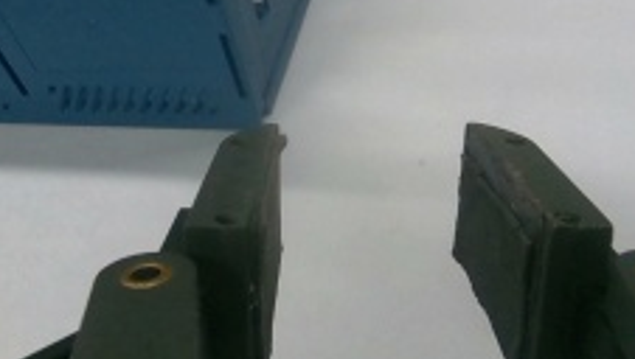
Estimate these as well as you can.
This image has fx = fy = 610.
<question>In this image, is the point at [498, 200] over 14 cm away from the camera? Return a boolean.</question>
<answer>False</answer>
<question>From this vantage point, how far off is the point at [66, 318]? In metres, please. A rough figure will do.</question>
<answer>I'd say 0.17 m.</answer>
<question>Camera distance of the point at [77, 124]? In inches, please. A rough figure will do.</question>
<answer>Close to 9 in.</answer>
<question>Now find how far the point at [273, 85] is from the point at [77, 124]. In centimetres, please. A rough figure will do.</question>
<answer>Looks like 7 cm.</answer>
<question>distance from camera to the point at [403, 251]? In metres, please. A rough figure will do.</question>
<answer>The camera is 0.17 m from the point at [403, 251].</answer>
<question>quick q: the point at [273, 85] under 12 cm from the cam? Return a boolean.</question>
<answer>False</answer>
